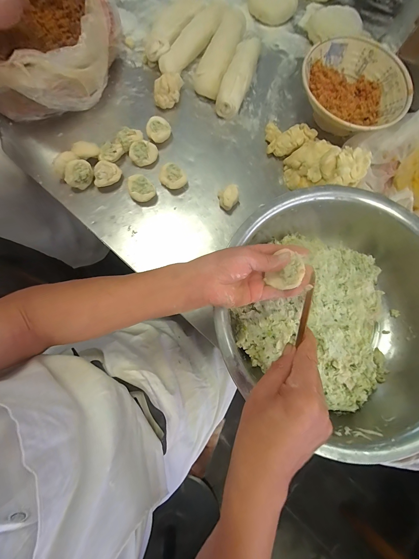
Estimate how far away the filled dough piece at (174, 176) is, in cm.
48.8
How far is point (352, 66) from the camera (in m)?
0.456
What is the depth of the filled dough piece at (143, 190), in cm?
47.8
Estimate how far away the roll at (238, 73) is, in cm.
53.0
